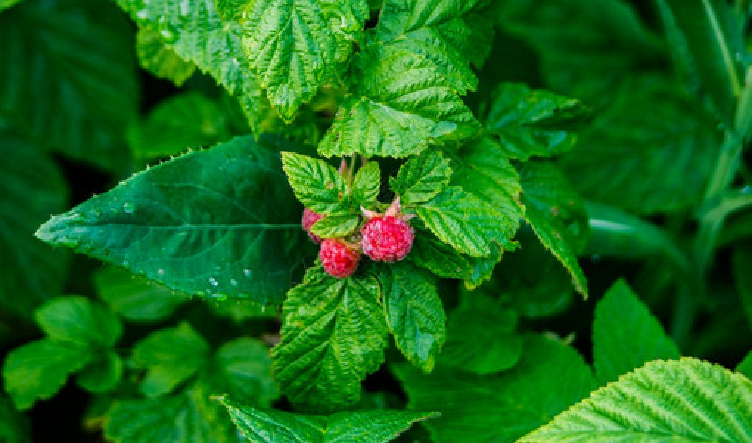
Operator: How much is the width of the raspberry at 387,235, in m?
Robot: 0.015
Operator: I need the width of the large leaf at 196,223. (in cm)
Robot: 4.6
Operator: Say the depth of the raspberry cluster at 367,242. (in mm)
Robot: 325
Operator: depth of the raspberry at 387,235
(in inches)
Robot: 12.6
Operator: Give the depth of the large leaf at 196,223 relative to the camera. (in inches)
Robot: 14.0
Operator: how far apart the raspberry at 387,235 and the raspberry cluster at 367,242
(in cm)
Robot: 0.7
